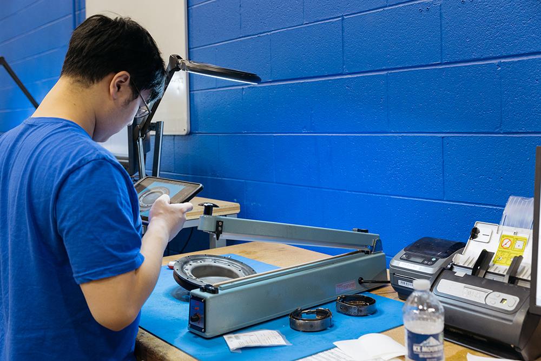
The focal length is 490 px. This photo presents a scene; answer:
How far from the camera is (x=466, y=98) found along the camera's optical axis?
158 cm

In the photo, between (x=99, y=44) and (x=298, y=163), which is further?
(x=298, y=163)

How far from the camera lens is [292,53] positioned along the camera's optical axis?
2.13 meters

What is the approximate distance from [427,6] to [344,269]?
3.08 feet

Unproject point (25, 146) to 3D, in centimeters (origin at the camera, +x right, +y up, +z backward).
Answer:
(-48, 7, -96)

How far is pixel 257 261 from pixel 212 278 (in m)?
0.42

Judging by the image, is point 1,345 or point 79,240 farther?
point 1,345

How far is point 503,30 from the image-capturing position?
1.49 m

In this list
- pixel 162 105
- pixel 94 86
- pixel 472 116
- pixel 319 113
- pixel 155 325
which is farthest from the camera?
pixel 162 105

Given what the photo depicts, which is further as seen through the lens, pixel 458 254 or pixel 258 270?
pixel 258 270

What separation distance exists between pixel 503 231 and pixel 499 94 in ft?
1.64

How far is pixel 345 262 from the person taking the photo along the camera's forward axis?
142 centimetres

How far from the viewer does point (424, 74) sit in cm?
168

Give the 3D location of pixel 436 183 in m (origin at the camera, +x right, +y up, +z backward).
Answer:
(0.57, -0.01, -1.67)

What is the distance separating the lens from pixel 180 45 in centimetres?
277

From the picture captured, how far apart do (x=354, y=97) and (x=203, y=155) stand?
3.52 feet

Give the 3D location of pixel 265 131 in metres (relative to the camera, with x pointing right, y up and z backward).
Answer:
(-0.02, 0.23, -2.31)

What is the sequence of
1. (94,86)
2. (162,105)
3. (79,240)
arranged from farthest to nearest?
(162,105) > (94,86) > (79,240)

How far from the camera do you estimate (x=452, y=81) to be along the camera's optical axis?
161 centimetres

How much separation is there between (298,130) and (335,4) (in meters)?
0.54

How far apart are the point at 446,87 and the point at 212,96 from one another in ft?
4.36

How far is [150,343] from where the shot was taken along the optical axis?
112 centimetres

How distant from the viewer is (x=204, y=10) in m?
2.60
